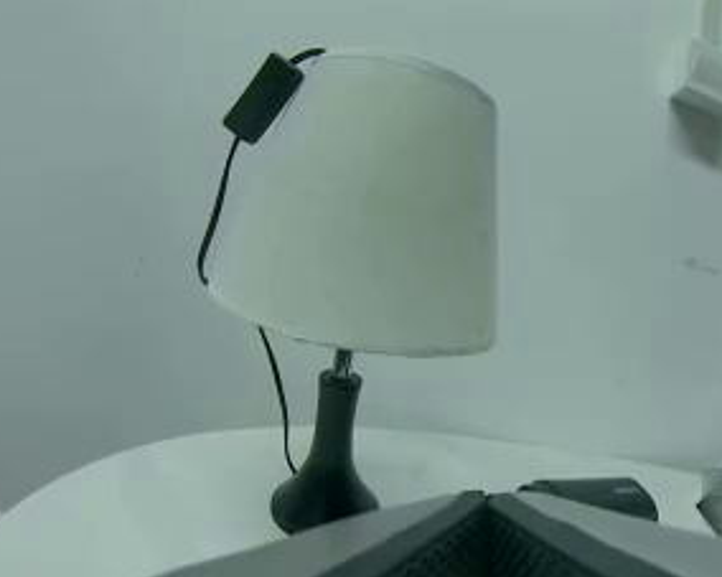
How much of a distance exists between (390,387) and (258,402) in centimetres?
20.5

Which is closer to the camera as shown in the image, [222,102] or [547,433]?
[547,433]

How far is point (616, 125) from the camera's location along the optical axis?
0.410m

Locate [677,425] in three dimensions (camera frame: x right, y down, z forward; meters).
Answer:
(0.457, 0.208, 0.416)

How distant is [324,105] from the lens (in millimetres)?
228

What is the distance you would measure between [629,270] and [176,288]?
2.142ft

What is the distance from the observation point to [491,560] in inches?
3.43

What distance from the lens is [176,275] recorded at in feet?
1.950

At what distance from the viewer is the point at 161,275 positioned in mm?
602

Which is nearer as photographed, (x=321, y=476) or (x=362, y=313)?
(x=362, y=313)

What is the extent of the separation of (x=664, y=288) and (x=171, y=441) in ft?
2.106

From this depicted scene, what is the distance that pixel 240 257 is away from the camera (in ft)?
0.782

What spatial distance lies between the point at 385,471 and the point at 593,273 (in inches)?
14.22

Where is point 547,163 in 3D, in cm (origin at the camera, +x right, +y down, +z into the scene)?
(22.9, -16.6, 43.9)

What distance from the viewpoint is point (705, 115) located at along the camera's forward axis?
370mm

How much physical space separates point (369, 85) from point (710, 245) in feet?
1.653

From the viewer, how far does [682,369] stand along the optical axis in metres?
0.410

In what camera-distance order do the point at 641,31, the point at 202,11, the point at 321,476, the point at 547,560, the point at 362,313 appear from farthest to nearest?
the point at 202,11, the point at 641,31, the point at 321,476, the point at 362,313, the point at 547,560

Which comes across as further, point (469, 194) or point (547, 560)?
point (469, 194)

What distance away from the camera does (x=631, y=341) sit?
1.405 feet

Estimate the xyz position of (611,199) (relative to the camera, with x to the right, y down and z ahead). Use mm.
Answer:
(316, -124, 421)

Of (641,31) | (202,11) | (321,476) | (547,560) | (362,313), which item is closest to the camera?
(547,560)

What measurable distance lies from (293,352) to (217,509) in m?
0.254
